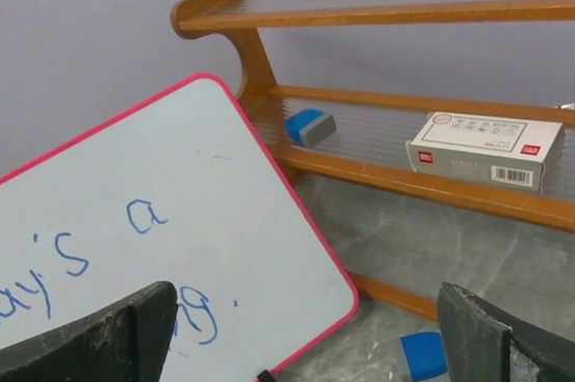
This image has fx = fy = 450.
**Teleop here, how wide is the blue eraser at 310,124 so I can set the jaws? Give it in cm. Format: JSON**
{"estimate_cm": 5}

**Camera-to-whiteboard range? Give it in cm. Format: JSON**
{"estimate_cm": 44}

